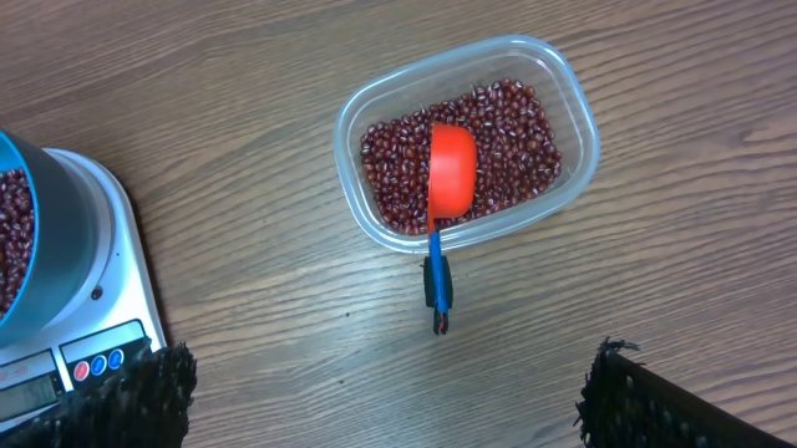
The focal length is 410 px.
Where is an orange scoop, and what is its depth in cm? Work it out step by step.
Pixel: (452, 159)
Edges: (450, 216), (455, 126)
Apparent span = sqrt((455 - 450)**2 + (216 - 126)**2) = 90 px
Physical span ~ 5.8 cm
Depth = focal length * physical span / apparent span = 410 * 5.8 / 90 = 26.4 cm
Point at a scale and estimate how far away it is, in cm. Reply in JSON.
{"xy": [103, 327], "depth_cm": 30.6}
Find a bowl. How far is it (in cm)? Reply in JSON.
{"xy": [430, 81], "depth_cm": 27.1}
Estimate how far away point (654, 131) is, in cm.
31.7
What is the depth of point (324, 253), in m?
0.323
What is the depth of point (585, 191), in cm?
31.5
